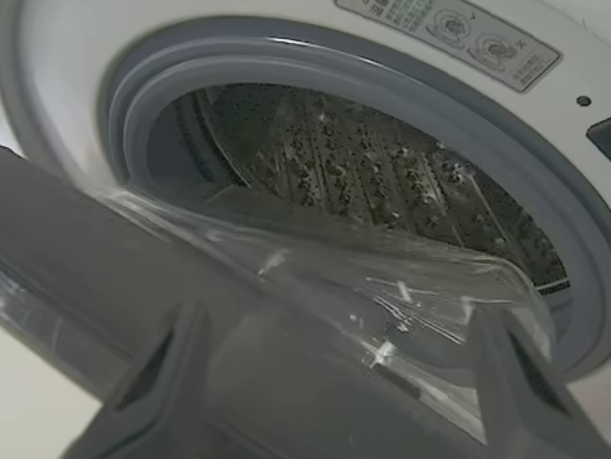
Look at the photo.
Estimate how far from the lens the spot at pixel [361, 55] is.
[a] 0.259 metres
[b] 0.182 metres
a
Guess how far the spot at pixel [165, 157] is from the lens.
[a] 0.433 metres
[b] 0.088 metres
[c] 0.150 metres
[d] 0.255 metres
a
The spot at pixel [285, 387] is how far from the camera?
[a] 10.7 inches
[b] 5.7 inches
b
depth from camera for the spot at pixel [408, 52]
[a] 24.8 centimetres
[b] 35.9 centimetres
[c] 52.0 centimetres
a
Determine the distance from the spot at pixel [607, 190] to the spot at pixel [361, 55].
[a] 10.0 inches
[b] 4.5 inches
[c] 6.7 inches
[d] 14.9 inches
b
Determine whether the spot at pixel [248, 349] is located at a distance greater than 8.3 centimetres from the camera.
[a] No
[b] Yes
b
